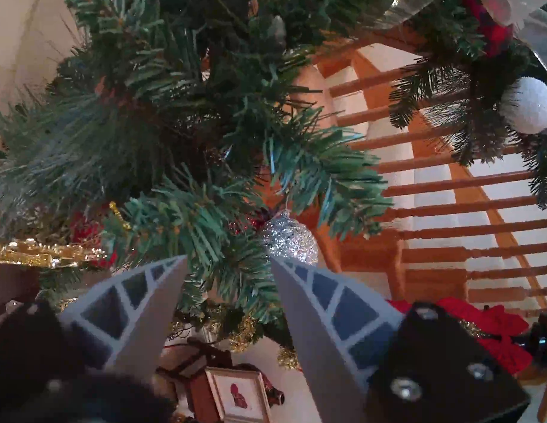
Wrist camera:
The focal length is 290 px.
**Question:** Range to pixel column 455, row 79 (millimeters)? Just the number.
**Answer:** 357

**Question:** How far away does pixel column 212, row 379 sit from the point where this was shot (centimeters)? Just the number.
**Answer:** 130.2

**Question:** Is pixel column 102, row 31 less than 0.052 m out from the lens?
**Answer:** No

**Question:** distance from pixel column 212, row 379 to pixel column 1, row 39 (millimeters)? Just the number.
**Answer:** 1712

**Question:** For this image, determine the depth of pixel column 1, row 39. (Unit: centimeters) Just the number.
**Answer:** 80.8

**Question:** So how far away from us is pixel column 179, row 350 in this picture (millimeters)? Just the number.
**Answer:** 1473

